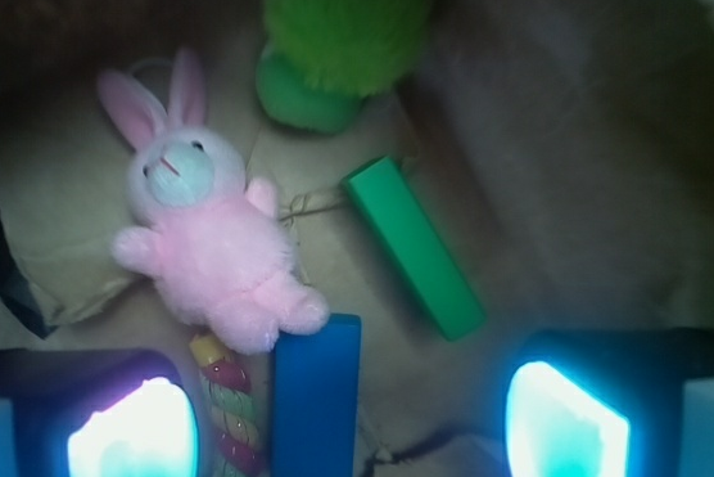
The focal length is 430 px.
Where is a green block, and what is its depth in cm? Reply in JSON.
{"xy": [415, 246], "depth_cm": 13.8}
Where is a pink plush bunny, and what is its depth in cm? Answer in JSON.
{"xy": [213, 234], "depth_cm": 12.7}
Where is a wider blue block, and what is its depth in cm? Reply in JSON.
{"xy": [316, 400], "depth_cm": 15.7}
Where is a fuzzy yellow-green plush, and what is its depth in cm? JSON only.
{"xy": [342, 19], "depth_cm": 11.7}
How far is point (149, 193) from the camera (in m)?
0.13
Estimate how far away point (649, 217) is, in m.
0.11
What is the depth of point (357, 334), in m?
0.16
